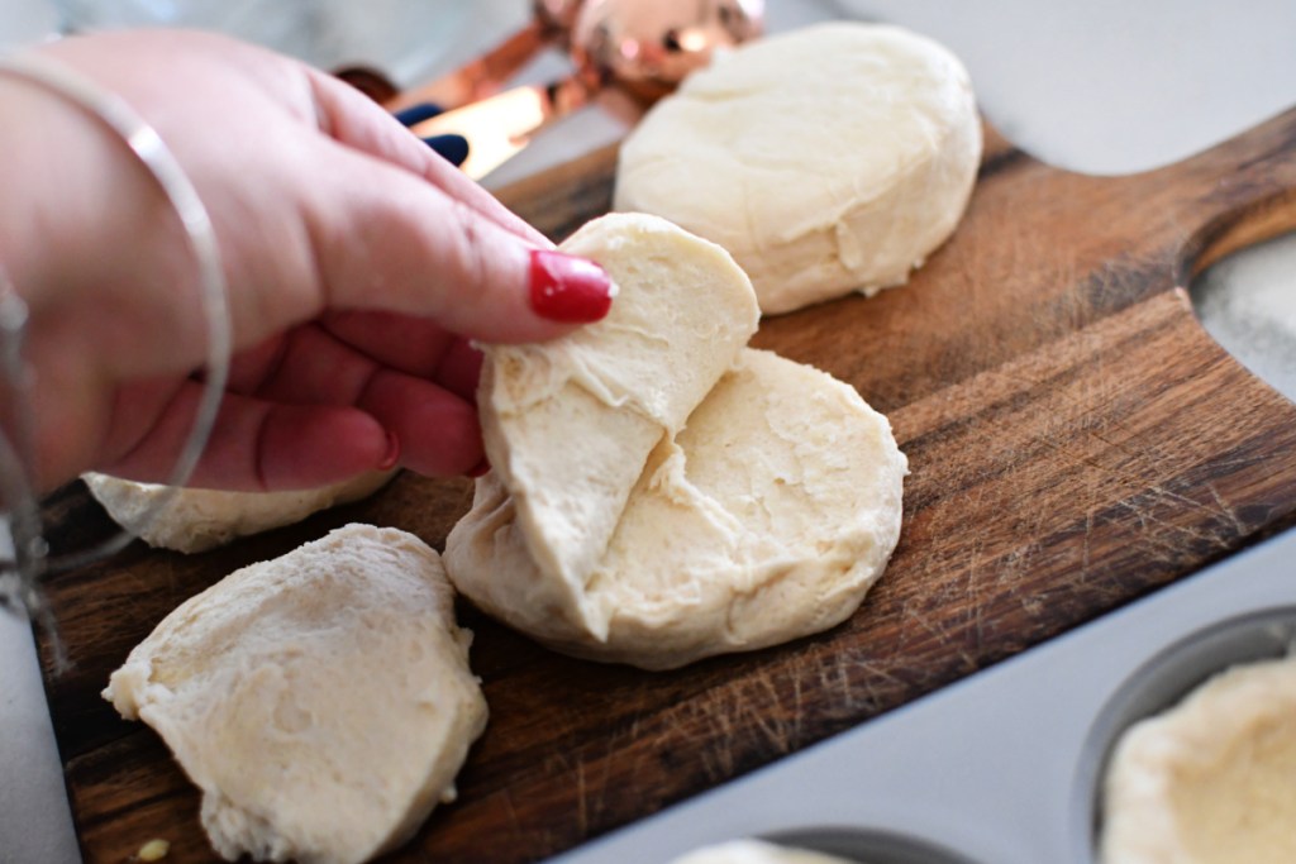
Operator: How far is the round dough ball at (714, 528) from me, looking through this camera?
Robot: 9.4 inches
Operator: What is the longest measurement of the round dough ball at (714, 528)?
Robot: 2.6 inches
